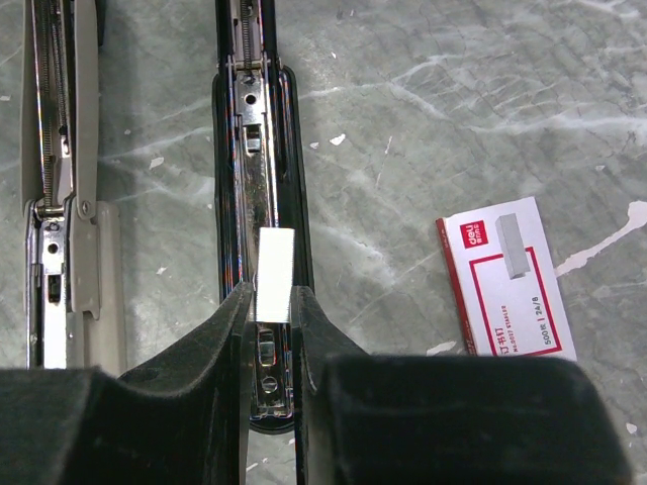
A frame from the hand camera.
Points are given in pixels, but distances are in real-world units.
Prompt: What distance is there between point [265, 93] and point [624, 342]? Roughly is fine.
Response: My estimate is 18 centimeters.

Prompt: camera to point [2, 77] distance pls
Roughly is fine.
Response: Around 19 centimeters.

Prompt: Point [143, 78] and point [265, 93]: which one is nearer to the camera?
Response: Closer: point [265, 93]

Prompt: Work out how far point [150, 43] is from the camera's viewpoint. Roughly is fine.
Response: It's about 20 centimeters away.

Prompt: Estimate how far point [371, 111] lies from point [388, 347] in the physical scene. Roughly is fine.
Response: Roughly 10 centimeters.

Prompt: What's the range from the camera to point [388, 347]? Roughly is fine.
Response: Its depth is about 19 centimeters.

